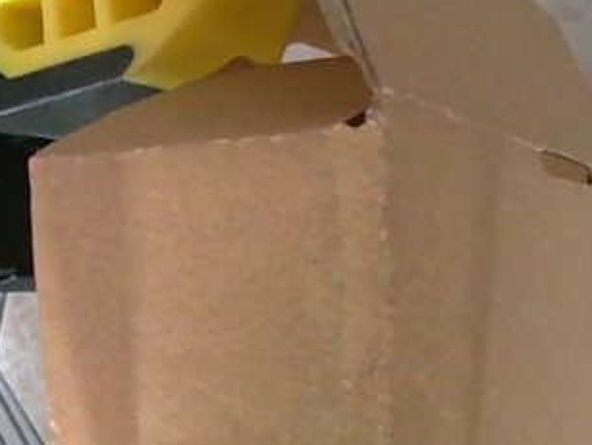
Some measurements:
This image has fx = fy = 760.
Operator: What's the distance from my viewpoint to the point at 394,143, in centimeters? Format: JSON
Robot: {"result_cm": 7.8}
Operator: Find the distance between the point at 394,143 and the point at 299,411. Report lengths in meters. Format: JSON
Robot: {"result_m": 0.030}
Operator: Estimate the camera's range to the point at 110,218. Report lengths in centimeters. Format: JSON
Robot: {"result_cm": 9.3}
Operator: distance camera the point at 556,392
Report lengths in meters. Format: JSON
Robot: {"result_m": 0.129}
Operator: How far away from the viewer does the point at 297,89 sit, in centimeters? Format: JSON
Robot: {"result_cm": 10.0}
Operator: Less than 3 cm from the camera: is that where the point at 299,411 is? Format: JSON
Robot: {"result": false}
